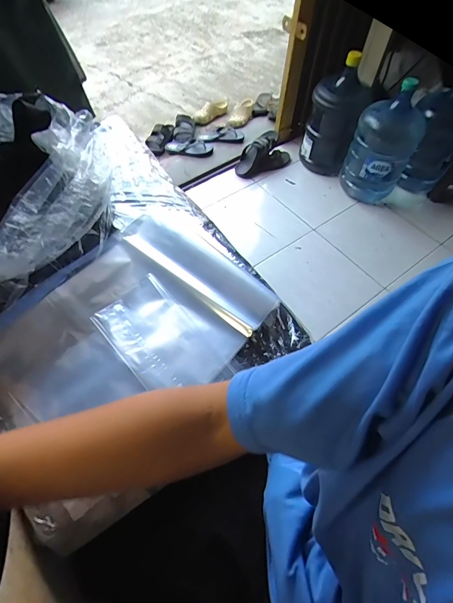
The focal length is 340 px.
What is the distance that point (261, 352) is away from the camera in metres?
0.538

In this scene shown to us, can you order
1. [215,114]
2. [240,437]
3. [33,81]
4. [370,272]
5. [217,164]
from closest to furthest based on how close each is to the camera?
[240,437] → [33,81] → [370,272] → [217,164] → [215,114]

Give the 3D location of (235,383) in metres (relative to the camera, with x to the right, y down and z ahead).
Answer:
(0.007, 0.065, 0.266)

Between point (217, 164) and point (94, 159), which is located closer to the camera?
point (94, 159)

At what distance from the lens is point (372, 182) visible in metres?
1.502

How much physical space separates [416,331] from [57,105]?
2.166ft

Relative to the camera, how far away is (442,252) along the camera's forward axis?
1489 millimetres

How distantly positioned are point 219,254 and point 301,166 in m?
1.326

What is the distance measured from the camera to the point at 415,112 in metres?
1.377

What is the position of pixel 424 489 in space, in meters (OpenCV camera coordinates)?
(0.111, 0.105, 0.188)

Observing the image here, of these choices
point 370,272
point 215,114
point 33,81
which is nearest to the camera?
point 33,81

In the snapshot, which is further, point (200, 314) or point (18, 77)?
point (18, 77)

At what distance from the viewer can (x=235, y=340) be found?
0.529 metres

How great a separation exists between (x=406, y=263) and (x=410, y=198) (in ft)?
1.245

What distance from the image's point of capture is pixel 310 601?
1.157ft

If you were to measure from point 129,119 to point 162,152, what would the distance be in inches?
18.80

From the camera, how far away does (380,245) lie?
147.3 centimetres

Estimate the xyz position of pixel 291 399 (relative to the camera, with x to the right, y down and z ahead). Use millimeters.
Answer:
(44, 65, 225)

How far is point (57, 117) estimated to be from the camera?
0.580m

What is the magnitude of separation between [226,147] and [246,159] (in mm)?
300

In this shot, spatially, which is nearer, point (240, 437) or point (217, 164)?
point (240, 437)

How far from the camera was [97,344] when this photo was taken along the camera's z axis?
0.535 m

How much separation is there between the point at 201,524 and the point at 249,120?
212.5cm
